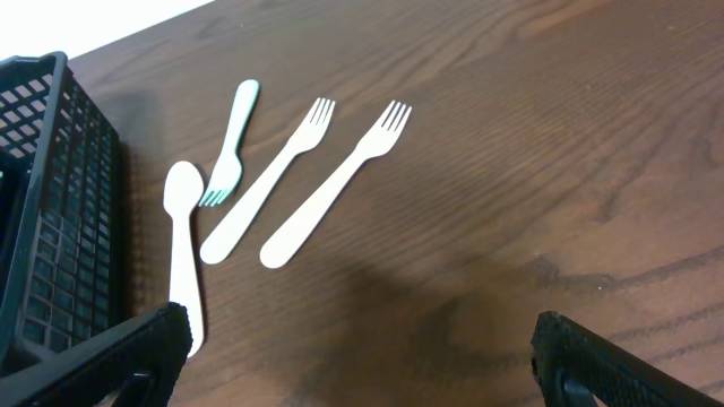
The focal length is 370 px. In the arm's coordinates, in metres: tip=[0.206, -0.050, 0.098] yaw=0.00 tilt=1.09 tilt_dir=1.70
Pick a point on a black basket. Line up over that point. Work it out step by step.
Black basket: pixel (61, 215)
Where the gripper would land: (411, 403)
Offset right in the image ≈ -0.197 m
Offset up in the image ≈ 0.097 m
Image right, in the arm's axes = (cos(yaw), sin(yaw)) = (cos(0.00), sin(0.00)) = (1.000, 0.000)
Image up, in the arm's axes = (-sin(yaw), cos(yaw)) = (0.000, 1.000)
Move = offset right × image right + offset up × image up = -0.197 × (1.000, 0.000) + 0.097 × (0.000, 1.000) = (-0.197, 0.097) m
New position = tip + move = (0.206, -0.050) + (-0.197, 0.097) = (0.009, 0.047) m
Length of the move = √((-0.197)² + 0.097²) = 0.220 m
Already lined up (within 0.02 m)? 0.220 ≥ 0.02, so no
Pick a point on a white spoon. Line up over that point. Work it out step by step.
White spoon: pixel (184, 182)
Where the gripper would land: (411, 403)
Offset right in the image ≈ -0.173 m
Offset up in the image ≈ 0.166 m
Image right, in the arm's axes = (cos(yaw), sin(yaw)) = (cos(0.00), sin(0.00)) = (1.000, 0.000)
Image up, in the arm's axes = (-sin(yaw), cos(yaw)) = (0.000, 1.000)
Move = offset right × image right + offset up × image up = -0.173 × (1.000, 0.000) + 0.166 × (0.000, 1.000) = (-0.173, 0.166) m
New position = tip + move = (0.206, -0.050) + (-0.173, 0.166) = (0.033, 0.116) m
Length of the move = √((-0.173)² + 0.166²) = 0.240 m
Already lined up (within 0.02 m)? 0.240 ≥ 0.02, so no
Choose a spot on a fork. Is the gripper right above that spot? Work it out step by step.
Fork: pixel (285, 242)
Where the gripper would land: (411, 403)
Offset right in the image ≈ -0.078 m
Offset up in the image ≈ 0.100 m
Image right, in the arm's axes = (cos(yaw), sin(yaw)) = (cos(0.00), sin(0.00)) = (1.000, 0.000)
Image up, in the arm's axes = (-sin(yaw), cos(yaw)) = (0.000, 1.000)
Move = offset right × image right + offset up × image up = -0.078 × (1.000, 0.000) + 0.100 × (0.000, 1.000) = (-0.078, 0.100) m
New position = tip + move = (0.206, -0.050) + (-0.078, 0.100) = (0.128, 0.050) m
Length of the move = √((-0.078)² + 0.100²) = 0.127 m
Lined up (within 0.02 m)? 0.127 ≥ 0.02, so no
